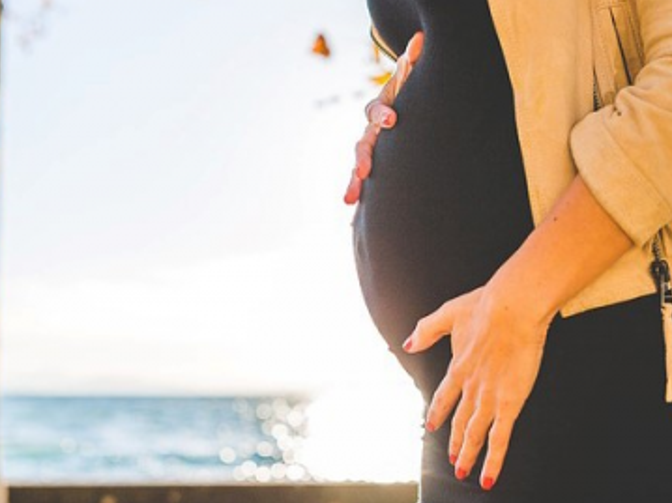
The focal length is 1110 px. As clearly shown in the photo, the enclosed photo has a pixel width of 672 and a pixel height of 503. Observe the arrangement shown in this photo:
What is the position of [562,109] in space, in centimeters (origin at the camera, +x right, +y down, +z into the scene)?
(23, -15, 113)

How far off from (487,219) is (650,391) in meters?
0.25

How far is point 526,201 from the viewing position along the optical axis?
1.15m

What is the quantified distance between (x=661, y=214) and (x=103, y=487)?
24.9ft

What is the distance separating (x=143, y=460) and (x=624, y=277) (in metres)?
35.9

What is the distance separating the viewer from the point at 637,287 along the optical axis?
1093 mm

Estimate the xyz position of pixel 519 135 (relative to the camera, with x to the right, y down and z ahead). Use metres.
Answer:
(0.19, -0.12, 1.15)

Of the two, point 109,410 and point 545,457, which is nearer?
point 545,457

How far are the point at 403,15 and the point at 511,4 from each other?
307mm

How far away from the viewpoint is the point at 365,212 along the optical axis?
56.8 inches

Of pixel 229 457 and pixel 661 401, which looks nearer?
pixel 661 401

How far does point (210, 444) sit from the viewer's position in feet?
145

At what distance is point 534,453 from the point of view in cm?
110

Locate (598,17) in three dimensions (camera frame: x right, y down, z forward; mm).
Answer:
(282, -251, 1173)

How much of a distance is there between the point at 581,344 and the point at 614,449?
0.35 feet

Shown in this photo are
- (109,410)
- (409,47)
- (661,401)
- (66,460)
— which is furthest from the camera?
(109,410)

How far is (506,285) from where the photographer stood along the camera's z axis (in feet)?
3.54

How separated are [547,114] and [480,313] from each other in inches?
8.5

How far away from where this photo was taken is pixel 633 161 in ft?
3.43

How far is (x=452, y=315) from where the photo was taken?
1.16 metres

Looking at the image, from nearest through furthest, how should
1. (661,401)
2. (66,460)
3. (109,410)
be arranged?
(661,401)
(66,460)
(109,410)

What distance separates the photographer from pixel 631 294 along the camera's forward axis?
3.58 feet

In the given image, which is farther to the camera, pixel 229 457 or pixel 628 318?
pixel 229 457
